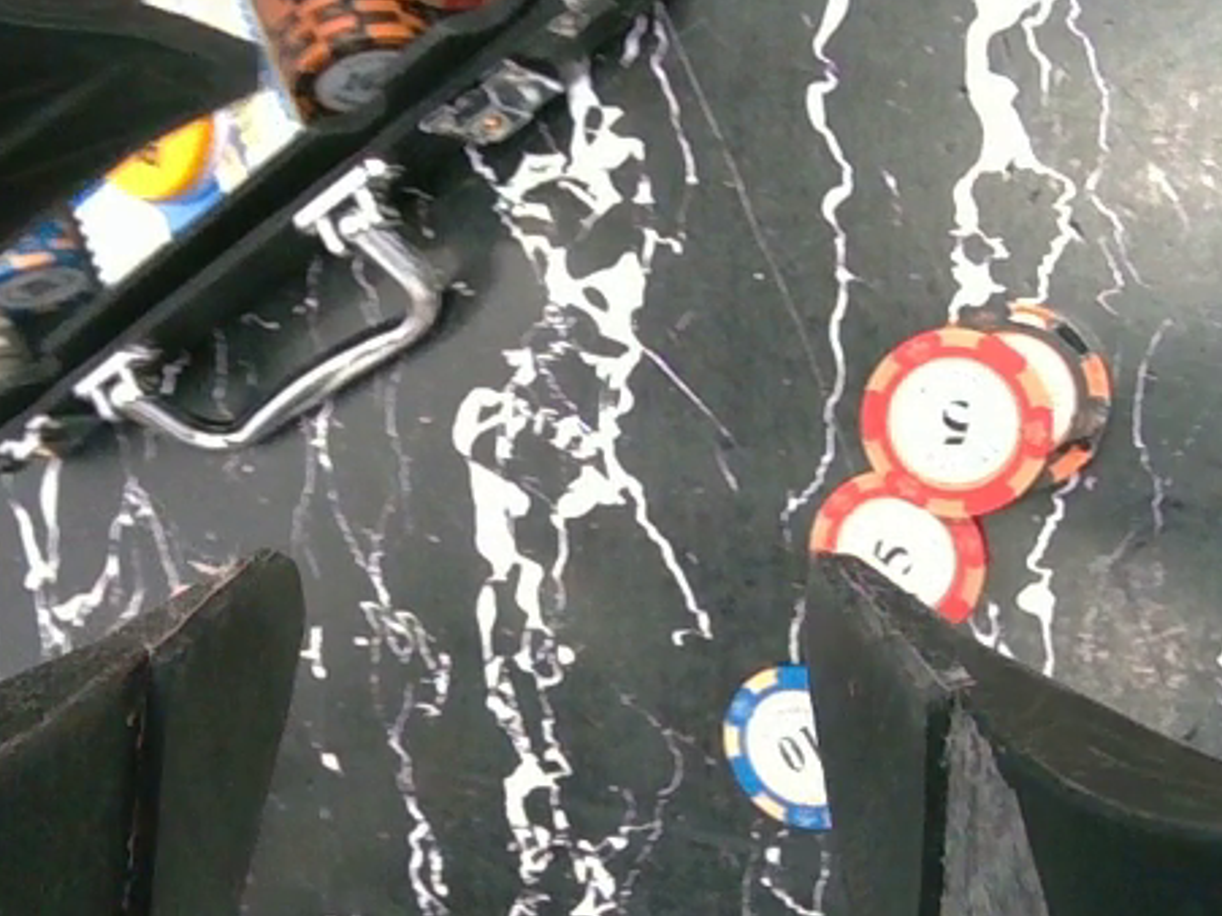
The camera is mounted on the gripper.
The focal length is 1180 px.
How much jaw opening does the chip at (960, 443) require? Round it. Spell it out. four centimetres
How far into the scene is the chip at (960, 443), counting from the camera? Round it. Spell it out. twenty-five centimetres
